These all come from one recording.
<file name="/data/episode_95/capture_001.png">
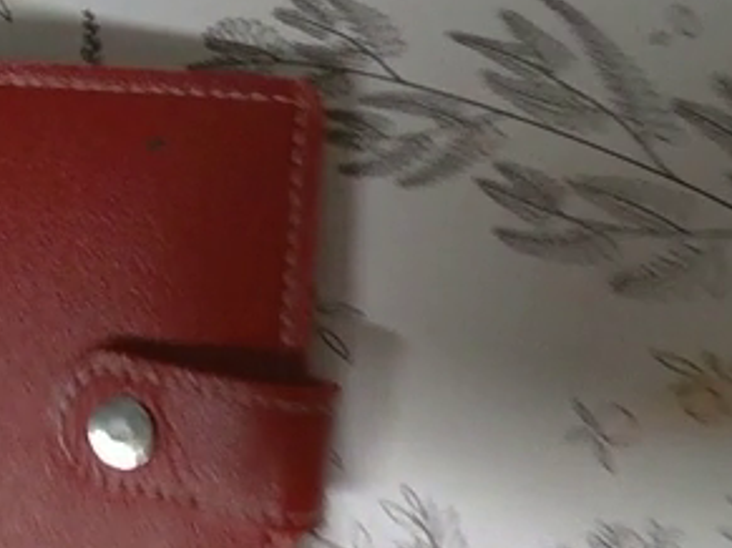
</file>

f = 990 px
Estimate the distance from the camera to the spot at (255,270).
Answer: Approx. 14.2 cm
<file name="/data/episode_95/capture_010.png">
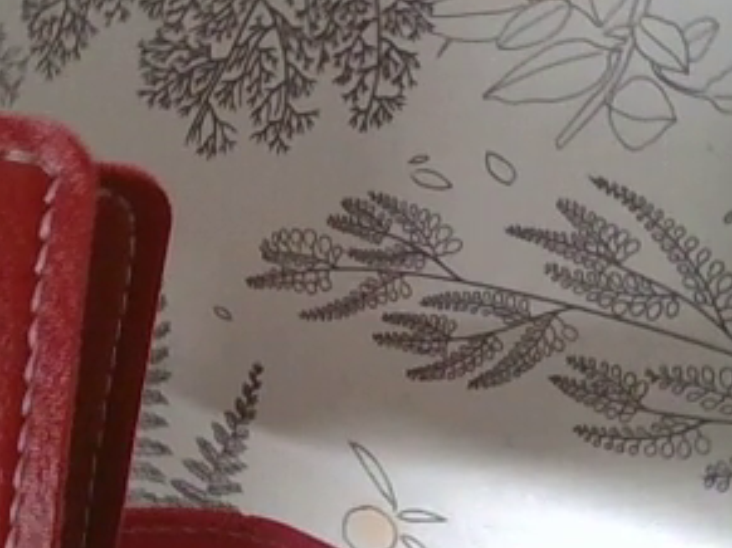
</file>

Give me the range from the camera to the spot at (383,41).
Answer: Approx. 14.7 cm
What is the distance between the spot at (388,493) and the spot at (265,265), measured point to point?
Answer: Approx. 4.0 cm
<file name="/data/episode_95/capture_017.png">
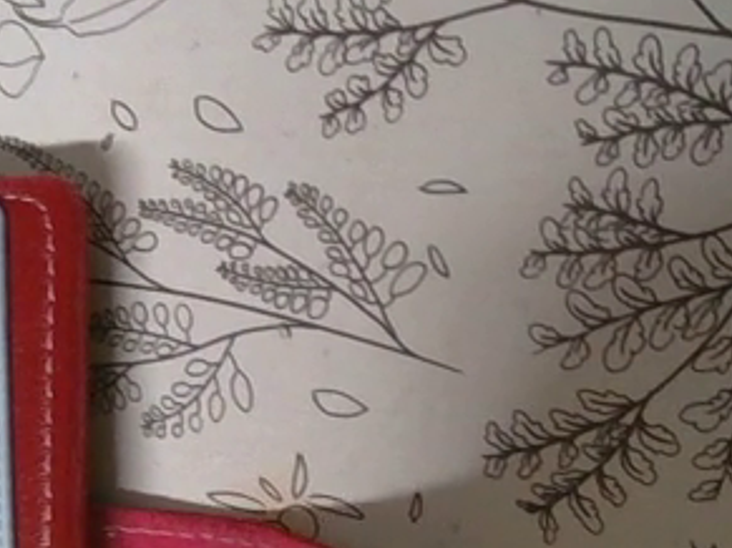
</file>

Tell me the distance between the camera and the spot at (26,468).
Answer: Approx. 11.7 cm
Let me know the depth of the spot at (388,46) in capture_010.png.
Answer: Approx. 14.6 cm
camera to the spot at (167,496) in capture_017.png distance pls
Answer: Approx. 12.2 cm
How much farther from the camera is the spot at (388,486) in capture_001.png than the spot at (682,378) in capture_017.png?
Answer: 5.4 cm
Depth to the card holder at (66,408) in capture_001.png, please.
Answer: Approx. 14.1 cm
